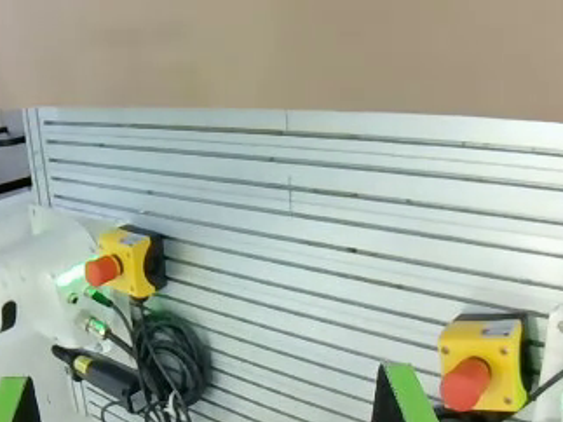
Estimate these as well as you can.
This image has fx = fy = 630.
The distance from the camera to the spot at pixel x=190, y=316 exceeds that to the spot at pixel x=210, y=44 by 0.33 m.
Seen from the camera, the spot at pixel x=316, y=239 lies at a depth of 0.69 m.
The spot at pixel x=354, y=243 is farther from the camera than the spot at pixel x=560, y=393 by 0.12 m.
The spot at pixel x=213, y=316 lies at roughly 0.83 m from the camera.
A straight line from the spot at pixel x=560, y=393 to the spot at pixel x=190, y=316 would be 0.50 m long.
